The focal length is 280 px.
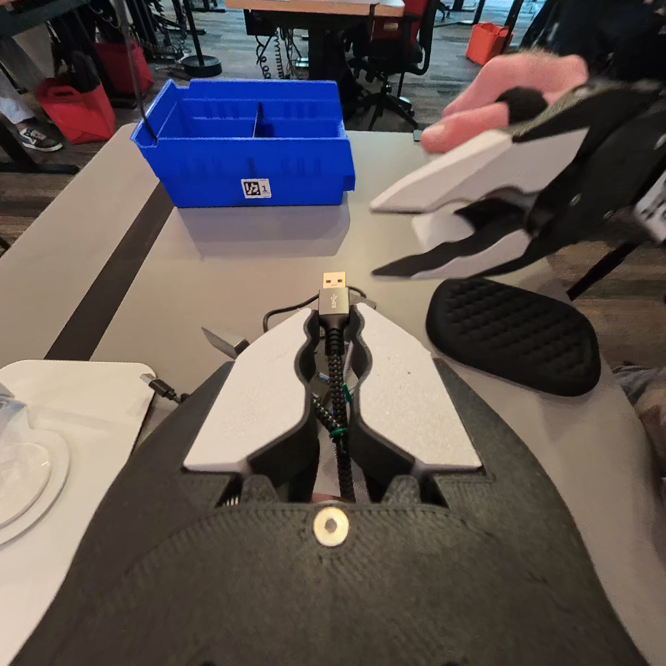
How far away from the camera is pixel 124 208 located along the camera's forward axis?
439mm

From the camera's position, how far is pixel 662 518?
237mm

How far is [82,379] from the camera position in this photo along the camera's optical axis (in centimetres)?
28.2

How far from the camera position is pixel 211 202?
0.440m

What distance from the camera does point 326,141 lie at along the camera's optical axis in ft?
1.207

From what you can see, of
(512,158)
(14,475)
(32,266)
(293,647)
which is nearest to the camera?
(293,647)

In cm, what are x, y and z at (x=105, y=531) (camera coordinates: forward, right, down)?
(5.2, -4.2, 3.7)

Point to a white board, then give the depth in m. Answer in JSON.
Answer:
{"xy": [72, 396], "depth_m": 0.272}

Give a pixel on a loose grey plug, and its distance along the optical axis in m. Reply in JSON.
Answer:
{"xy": [225, 340], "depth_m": 0.181}

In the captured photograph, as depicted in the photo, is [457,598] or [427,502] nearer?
[457,598]

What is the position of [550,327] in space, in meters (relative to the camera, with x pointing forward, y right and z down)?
(0.319, 0.249, -0.006)

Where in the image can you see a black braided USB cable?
[333,299]

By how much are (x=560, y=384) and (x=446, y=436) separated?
0.301m

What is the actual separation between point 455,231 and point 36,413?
0.393m

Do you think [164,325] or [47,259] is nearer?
[164,325]

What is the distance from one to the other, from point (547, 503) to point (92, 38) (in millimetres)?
3847

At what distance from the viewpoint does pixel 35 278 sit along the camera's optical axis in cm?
35.5

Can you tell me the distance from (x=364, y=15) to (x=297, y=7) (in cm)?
28.3

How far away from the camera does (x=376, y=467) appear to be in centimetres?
7.0

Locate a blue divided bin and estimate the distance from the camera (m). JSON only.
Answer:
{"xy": [245, 144], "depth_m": 0.365}

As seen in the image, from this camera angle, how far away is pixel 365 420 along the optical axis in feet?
0.238
